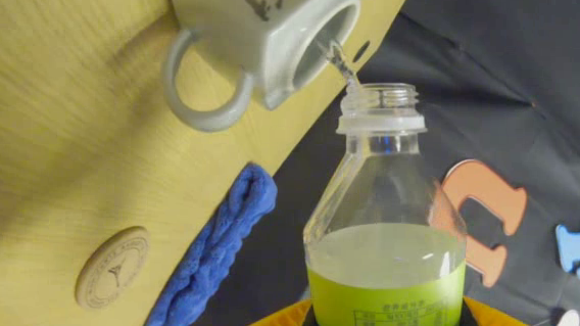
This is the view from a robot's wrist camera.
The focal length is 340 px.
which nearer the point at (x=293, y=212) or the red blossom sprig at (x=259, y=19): the red blossom sprig at (x=259, y=19)
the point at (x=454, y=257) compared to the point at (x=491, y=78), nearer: the point at (x=454, y=257)
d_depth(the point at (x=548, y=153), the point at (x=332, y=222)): 78.3 centimeters
